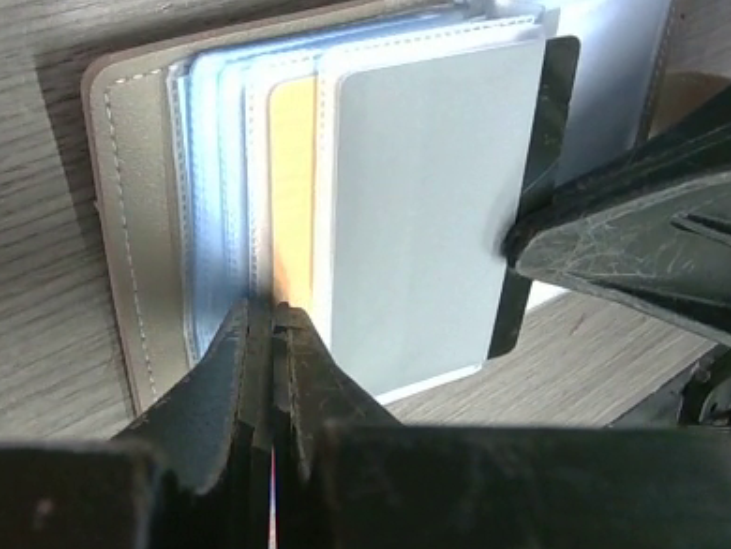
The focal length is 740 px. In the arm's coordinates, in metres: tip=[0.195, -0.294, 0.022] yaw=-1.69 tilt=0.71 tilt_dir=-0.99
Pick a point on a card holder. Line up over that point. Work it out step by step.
Card holder: pixel (132, 225)
Where the gripper would land: (240, 296)
Offset right in the image ≈ -0.025 m
Offset up in the image ≈ 0.024 m
Image right, in the arm's axes = (cos(yaw), sin(yaw)) = (cos(-1.69), sin(-1.69)) = (-0.119, -0.993)
Image up, in the arm's axes = (-sin(yaw), cos(yaw)) = (0.993, -0.119)
Move = offset right × image right + offset up × image up = -0.025 × (-0.119, -0.993) + 0.024 × (0.993, -0.119) = (0.027, 0.022) m
Target = tip + move = (0.195, -0.294) + (0.027, 0.022) = (0.222, -0.272) m
Distance to move = √(0.027² + 0.022²) = 0.035 m
Lined up already (within 0.02 m)? 0.035 ≥ 0.02, so no
